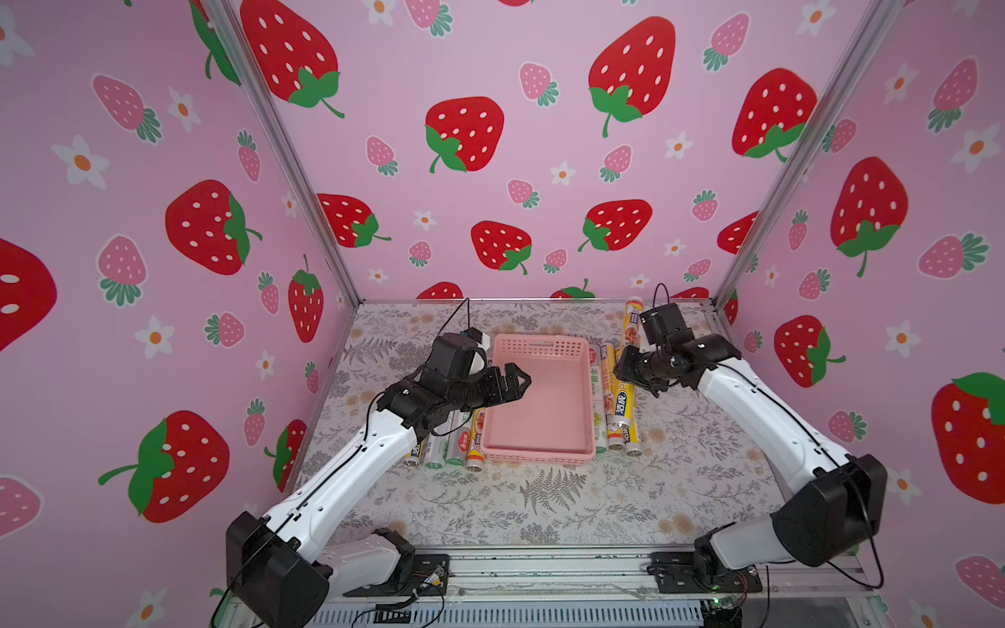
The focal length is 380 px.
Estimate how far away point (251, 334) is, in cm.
77.6
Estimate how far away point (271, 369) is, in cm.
85.7
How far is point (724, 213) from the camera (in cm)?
104.7
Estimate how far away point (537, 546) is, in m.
0.797
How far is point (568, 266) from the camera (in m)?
1.177
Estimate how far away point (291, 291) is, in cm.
93.1
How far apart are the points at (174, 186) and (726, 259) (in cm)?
131.4
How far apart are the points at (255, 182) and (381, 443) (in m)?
0.680
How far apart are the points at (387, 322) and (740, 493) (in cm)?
103.9
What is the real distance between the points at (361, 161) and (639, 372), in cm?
80.6
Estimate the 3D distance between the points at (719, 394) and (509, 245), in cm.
74.8
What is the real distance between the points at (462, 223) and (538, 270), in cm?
27.6
